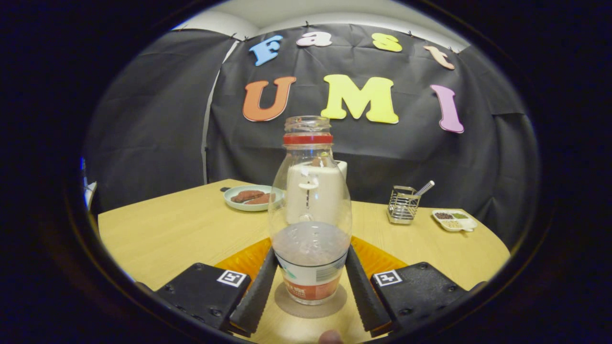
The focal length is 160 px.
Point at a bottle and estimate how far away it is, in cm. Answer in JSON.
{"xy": [311, 215], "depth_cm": 8.9}
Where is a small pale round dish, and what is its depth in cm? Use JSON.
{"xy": [243, 207], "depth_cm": 39.1}
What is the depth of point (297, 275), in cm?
9.5
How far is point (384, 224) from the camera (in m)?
0.356
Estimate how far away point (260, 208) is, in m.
0.401
